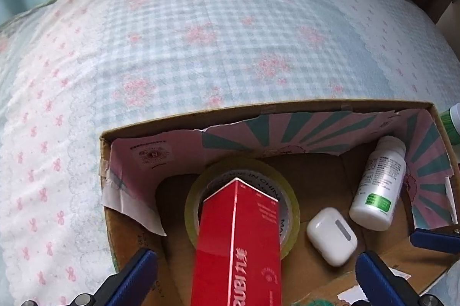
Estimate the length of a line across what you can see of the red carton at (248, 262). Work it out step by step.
Actual size ~ 5.6 cm
Opposite edges: (195, 262), (280, 262)
Apparent size = 280 - 195 = 85 px
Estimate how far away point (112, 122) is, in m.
0.217
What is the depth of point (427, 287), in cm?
14.5
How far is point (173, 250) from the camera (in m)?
0.199
